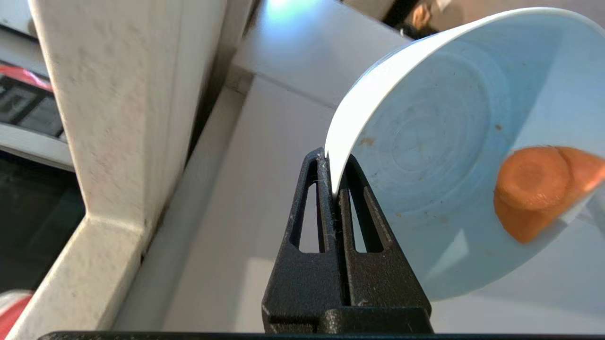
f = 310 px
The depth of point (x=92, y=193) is 206 mm.
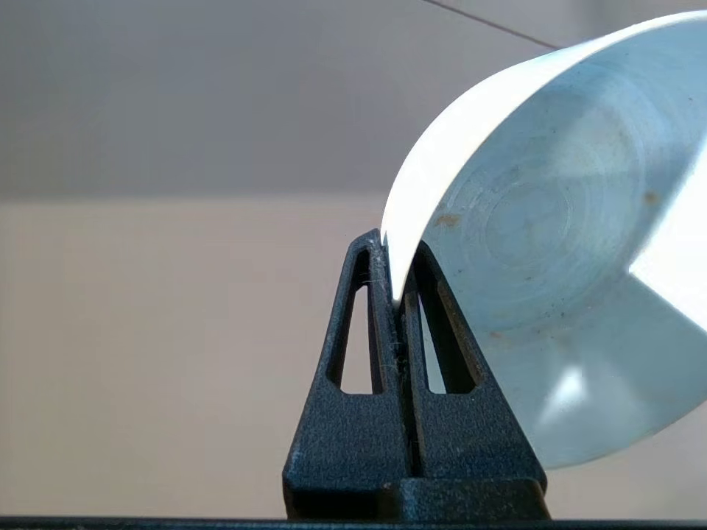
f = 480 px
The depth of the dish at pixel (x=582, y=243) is 184 mm.
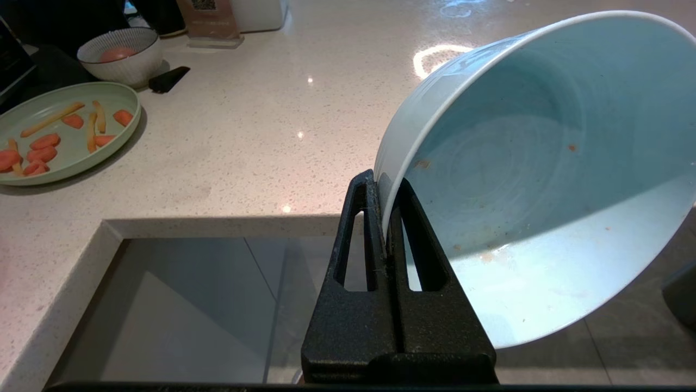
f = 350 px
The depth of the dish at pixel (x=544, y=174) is 202 mm.
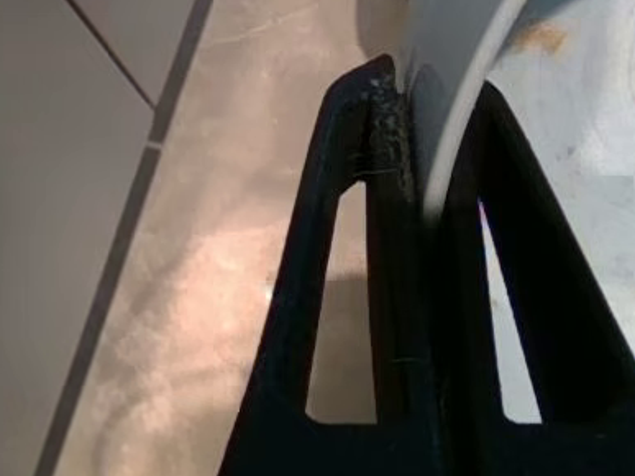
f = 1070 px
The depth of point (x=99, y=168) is 567 mm.
